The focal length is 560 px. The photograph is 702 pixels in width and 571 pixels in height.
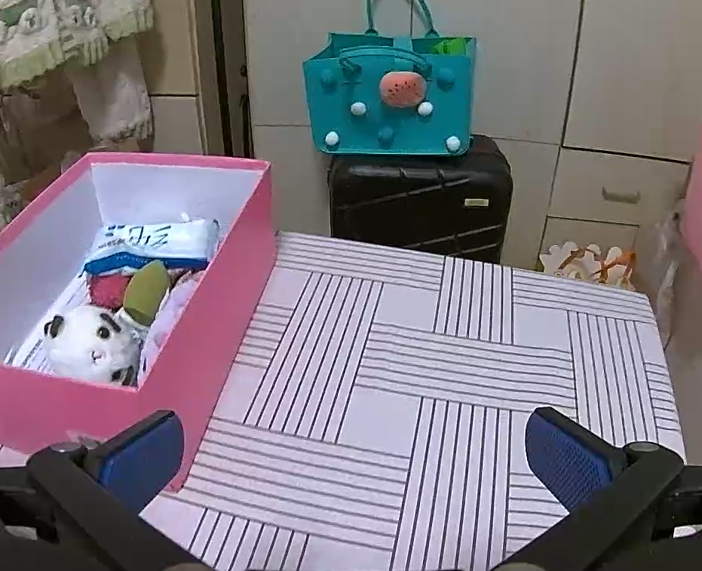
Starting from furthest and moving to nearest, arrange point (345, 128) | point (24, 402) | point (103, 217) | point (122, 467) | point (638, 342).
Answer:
point (345, 128) > point (103, 217) > point (638, 342) > point (24, 402) > point (122, 467)

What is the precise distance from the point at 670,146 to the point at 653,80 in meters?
0.18

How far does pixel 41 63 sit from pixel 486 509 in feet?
3.47

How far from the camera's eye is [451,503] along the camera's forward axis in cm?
35.9

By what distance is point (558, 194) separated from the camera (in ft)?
4.17

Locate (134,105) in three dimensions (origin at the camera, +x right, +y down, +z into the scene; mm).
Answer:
(-545, -455, 1295)

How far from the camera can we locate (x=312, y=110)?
39.90 inches

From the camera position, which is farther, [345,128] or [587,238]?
[587,238]

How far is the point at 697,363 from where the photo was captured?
1.08 meters

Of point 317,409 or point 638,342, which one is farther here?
point 638,342

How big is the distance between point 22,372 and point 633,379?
1.561 ft

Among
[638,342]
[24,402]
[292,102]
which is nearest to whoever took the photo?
[24,402]

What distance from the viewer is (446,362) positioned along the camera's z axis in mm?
467

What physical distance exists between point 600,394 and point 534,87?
2.887ft

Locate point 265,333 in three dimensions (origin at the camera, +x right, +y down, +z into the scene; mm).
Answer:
(-75, 42, 489)

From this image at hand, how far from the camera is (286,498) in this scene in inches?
14.17

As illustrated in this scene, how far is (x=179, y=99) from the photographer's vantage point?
1347mm

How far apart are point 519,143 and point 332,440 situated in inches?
39.30

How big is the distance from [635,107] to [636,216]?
0.29 m

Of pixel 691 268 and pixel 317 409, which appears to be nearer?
pixel 317 409

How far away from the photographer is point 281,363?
1.516 feet

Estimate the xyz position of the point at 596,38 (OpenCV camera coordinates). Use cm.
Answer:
(52.0, -52.5, 102.9)

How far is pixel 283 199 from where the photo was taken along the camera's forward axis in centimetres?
135.8
